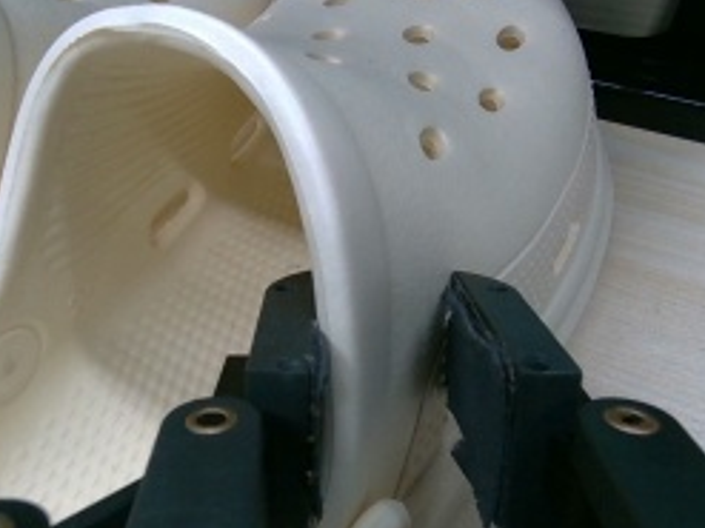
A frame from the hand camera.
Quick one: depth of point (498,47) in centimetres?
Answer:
14.5 cm.
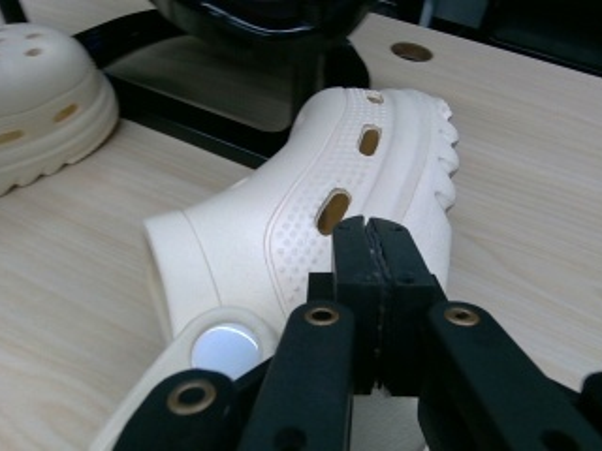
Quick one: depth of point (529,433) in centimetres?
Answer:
4.6 cm.
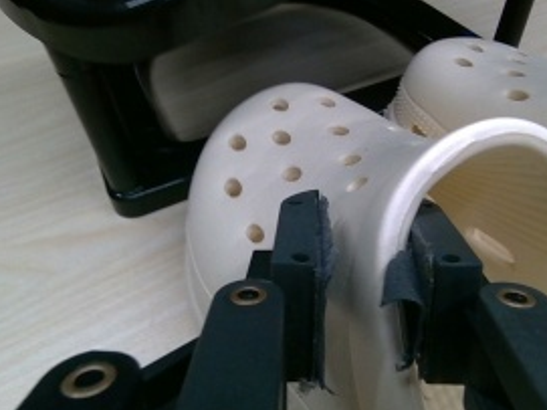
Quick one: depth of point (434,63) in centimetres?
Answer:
18.8 cm.
